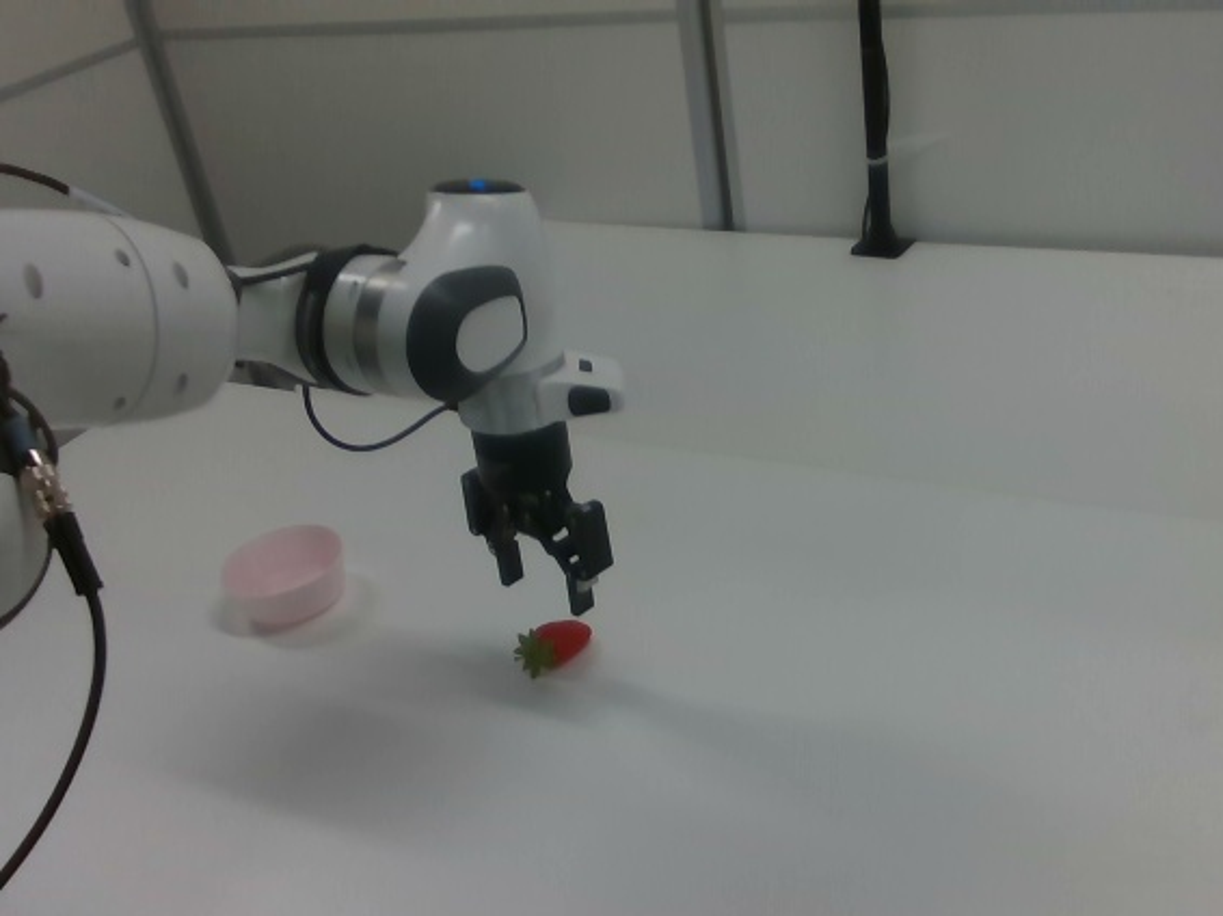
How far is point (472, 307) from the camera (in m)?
0.87
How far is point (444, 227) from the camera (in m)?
0.90
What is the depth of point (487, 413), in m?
0.98
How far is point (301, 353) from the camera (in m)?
0.91
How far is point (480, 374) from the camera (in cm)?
89.7
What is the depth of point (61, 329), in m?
0.61
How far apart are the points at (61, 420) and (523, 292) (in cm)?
37.0
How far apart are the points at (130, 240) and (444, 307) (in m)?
0.24
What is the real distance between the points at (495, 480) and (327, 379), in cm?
15.9
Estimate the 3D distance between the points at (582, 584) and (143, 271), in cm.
47.7
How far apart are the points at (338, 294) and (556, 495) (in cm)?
23.8
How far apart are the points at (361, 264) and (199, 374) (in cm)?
23.3
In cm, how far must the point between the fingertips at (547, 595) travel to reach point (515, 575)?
4.1
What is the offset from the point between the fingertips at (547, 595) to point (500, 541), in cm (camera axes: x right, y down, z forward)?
-3.9, -4.6, -0.7
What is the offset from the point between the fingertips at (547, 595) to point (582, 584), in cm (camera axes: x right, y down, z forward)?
3.3, -1.2, -5.1
